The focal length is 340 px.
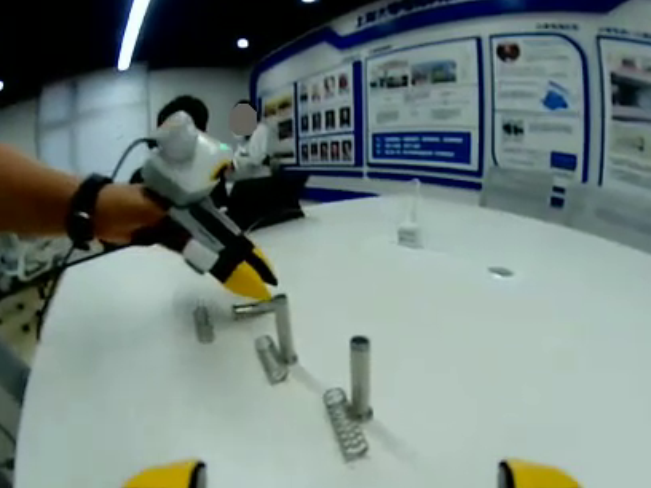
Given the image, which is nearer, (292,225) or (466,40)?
(292,225)

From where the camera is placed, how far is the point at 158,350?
0.282m

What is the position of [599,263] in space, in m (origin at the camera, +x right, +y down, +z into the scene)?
(0.516, 0.011, 0.485)

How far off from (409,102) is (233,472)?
9.125 feet

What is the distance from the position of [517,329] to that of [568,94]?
2.015m

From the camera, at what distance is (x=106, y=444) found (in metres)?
0.162

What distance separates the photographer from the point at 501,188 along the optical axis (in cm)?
183.2

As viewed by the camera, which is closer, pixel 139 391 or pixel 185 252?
pixel 139 391

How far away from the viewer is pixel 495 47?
1793mm

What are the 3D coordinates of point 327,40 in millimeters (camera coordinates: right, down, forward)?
(-23, -2212, 3144)

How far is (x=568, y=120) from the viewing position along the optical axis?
153.6cm

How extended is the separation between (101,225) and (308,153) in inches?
141.92

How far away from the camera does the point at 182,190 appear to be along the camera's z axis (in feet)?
0.918

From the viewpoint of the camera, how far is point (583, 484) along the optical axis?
0.109 meters

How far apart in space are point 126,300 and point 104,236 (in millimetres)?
163

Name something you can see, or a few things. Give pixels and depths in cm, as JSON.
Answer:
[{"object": "pins", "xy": [361, 377], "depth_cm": 18.2}, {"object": "wall", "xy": [540, 75], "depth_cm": 160.7}]

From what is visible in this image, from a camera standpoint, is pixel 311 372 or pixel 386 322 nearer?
pixel 311 372

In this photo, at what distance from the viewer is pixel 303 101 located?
11.989 ft
